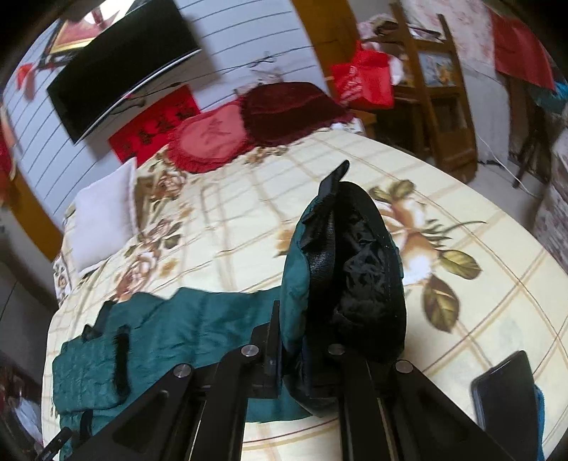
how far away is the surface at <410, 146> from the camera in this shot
From the viewpoint of this photo, the surface at <410, 146> is 0.851 metres away.

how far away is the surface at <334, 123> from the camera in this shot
From the viewpoint of this photo, the surface at <334, 123> is 0.745 metres away.

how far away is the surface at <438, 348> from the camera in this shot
From the viewpoint of this photo, the surface at <438, 348> is 0.158 metres away.

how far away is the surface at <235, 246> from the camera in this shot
From the viewpoint of this photo, the surface at <235, 246> is 0.373 metres away.

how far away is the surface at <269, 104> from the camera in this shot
From the viewpoint of this photo, the surface at <269, 104> is 0.851 metres away.

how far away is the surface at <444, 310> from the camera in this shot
From the viewpoint of this photo, the surface at <444, 310> is 0.179 metres away.

